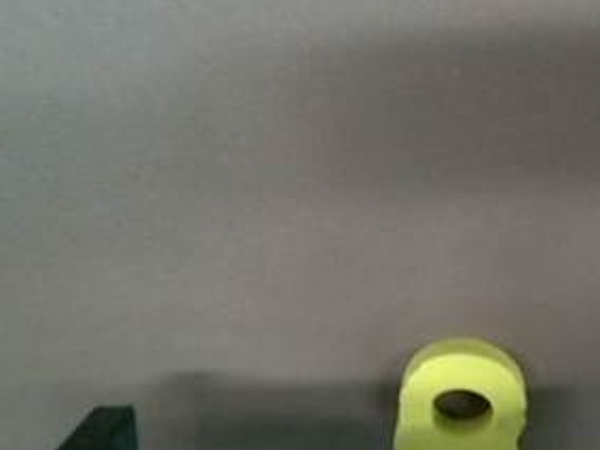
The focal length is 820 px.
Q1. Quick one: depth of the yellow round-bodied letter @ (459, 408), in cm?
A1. The yellow round-bodied letter @ (459, 408) has a depth from the camera of 16.5 cm.

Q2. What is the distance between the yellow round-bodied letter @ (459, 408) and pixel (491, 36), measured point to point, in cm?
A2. Measured point to point, the yellow round-bodied letter @ (459, 408) and pixel (491, 36) are 7.4 cm apart.

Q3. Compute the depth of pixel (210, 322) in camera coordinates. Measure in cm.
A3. Looking through the camera, pixel (210, 322) is about 16.9 cm away.

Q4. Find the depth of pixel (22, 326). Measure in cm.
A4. Pixel (22, 326) appears at a camera distance of 17.6 cm.

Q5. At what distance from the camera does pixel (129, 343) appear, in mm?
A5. The camera is separated from pixel (129, 343) by 173 mm.

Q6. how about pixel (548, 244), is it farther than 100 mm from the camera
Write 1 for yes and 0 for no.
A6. 1

